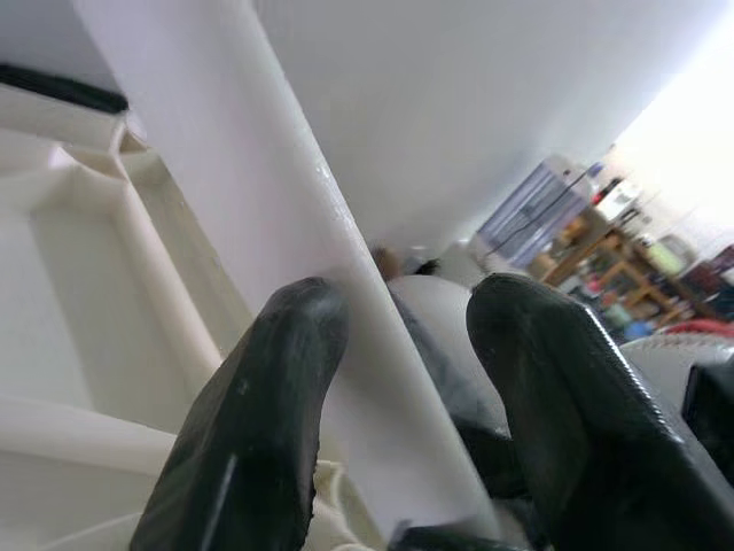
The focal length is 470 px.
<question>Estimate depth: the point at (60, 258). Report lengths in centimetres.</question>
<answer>24.5 centimetres</answer>
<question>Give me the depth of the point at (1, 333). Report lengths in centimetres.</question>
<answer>19.5 centimetres</answer>
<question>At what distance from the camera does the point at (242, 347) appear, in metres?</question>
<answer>0.069 metres</answer>
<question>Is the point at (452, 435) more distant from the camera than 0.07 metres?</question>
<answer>yes</answer>
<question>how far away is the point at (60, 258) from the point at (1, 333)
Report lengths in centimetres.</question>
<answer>6.0 centimetres</answer>
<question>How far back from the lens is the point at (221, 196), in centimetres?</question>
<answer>10.3 centimetres</answer>
